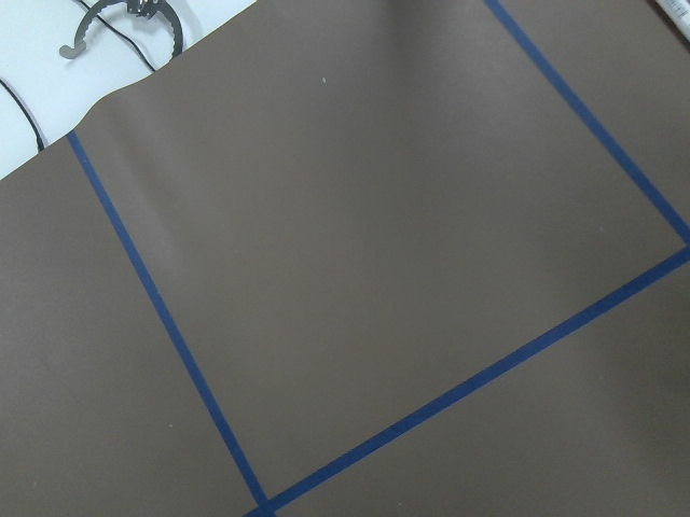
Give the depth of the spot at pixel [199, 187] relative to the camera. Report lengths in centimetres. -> Around 46.6 cm.
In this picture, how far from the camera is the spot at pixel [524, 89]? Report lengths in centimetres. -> Around 42.7 cm.
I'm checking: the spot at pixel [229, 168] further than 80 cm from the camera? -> No.
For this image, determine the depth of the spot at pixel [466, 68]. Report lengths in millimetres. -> Around 438 mm.
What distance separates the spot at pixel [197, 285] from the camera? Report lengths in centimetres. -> Around 45.3 cm.
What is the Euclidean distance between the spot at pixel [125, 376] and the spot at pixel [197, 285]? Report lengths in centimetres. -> Around 10.5 cm.
